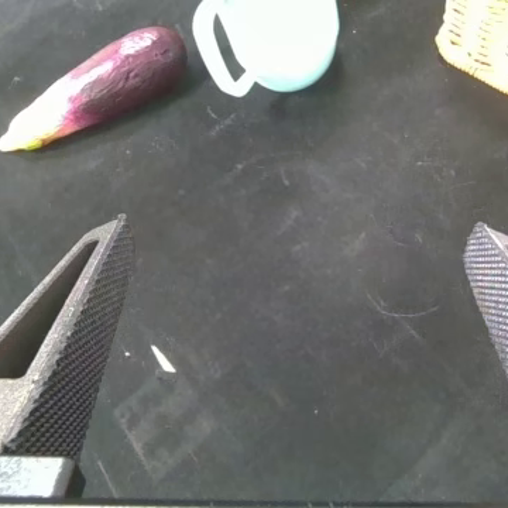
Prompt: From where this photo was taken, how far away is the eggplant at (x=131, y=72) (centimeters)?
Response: 32.9 centimeters.

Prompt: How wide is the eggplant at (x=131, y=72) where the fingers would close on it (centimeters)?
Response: 4.2 centimeters.

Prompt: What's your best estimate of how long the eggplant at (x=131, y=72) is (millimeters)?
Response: 152 millimeters.

